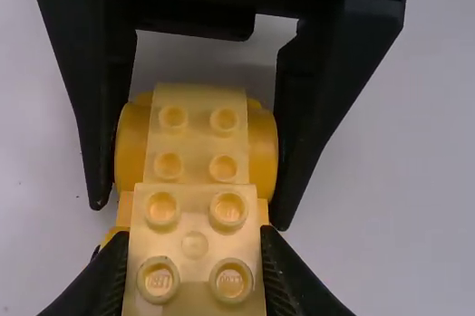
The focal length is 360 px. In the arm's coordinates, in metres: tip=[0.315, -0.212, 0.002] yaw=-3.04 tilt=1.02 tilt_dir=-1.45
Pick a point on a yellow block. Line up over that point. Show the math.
Yellow block: at (194, 248)
Where the gripper would land: (194, 249)
Gap right in the picture ≈ 0.000 m
Gap up in the picture ≈ -0.002 m
Picture right, in the arm's axes = (cos(yaw), sin(yaw)) = (cos(-3.04), sin(-3.04)) = (-0.995, -0.101)
Picture up, in the arm's axes = (-sin(yaw), cos(yaw)) = (0.101, -0.995)
Move = gap right × picture right + gap up × picture up = 0.000 × (-0.995, -0.101) + (-0.002) × (0.101, -0.995) = (0.000, 0.002) m
Goal = tip + move = (0.315, -0.212) + (0.000, 0.002) = (0.315, -0.210) m
Distance to move = √(0.000² + 0.002²) = 0.002 m
Lined up to begin with (within 0.02 m)? 0.002 < 0.02, so yes
